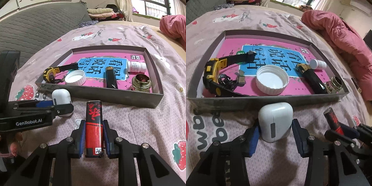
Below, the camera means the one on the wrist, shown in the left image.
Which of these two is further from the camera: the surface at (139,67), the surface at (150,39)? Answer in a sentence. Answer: It would be the surface at (150,39).
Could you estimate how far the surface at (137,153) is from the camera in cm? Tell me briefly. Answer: Maybe 5.8 cm.
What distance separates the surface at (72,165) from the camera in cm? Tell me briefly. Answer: Approximately 10.1 cm.
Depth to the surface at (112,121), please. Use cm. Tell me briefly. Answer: Around 14.1 cm.
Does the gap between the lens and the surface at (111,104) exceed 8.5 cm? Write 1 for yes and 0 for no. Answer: 1
